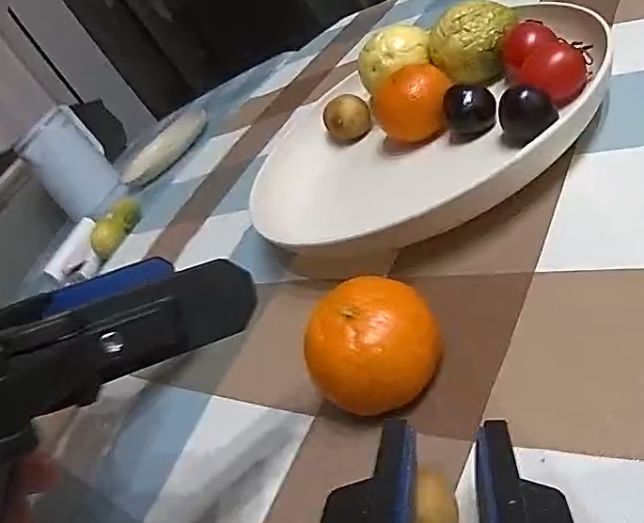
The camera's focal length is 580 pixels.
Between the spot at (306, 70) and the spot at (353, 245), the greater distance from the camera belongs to the spot at (306, 70).
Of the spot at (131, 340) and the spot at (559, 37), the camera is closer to the spot at (131, 340).
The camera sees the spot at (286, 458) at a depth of 19.5 cm.
